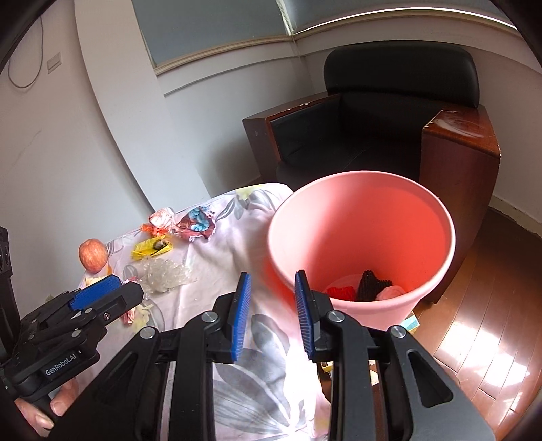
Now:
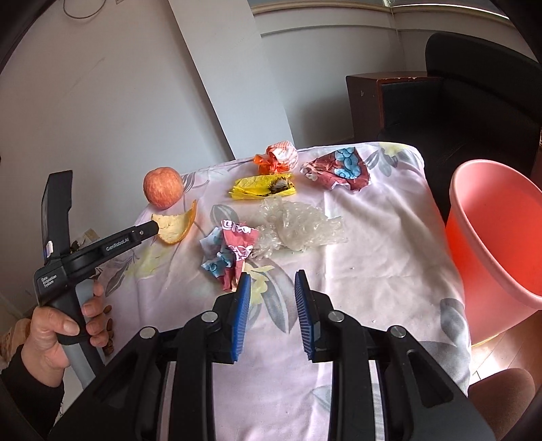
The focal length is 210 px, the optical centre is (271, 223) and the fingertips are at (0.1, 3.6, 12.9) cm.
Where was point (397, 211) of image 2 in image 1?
[231, 250]
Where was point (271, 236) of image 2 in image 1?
[146, 285]
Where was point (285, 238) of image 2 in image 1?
[152, 285]
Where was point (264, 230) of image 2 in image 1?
[141, 281]
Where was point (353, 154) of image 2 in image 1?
[200, 212]
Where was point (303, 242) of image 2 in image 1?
[160, 286]
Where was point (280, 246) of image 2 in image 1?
[153, 290]
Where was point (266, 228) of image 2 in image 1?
[143, 279]
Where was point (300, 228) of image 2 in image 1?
[157, 277]
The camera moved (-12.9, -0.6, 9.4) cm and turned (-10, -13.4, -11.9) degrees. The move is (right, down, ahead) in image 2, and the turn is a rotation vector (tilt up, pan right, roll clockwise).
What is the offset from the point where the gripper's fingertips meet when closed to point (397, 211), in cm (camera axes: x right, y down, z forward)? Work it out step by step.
Match in image 1: (231, 250)
Lens distortion: too large to triangulate
Estimated depth: about 20.2 cm
Right of the camera: about 13.9 cm
Down from the camera: about -1.3 cm
From the fingertips = (right, down, depth) - fingertips = (13.9, -1.3, 20.2) - (0.1, 3.6, 12.9) = (13.8, -4.9, 7.3) cm
If I closed now, would that point be between the fingertips? no
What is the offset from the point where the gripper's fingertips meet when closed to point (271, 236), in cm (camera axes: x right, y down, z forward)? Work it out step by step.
Match in image 1: (146, 285)
Lens distortion: too large to triangulate
Estimated depth: about 20.8 cm
Right of the camera = (x - centre x) * depth / focal length = (271 - 271) * 20.8 / 210 = 0.0 cm
Down from the camera = (y - centre y) * depth / focal length = (236 - 223) * 20.8 / 210 = 1.3 cm
From the fingertips = (right, down, depth) - fingertips = (0.0, 1.3, 20.8) - (0.1, 3.6, 12.9) = (-0.1, -2.3, 7.9) cm
If I closed now, would that point be between the fingertips? no
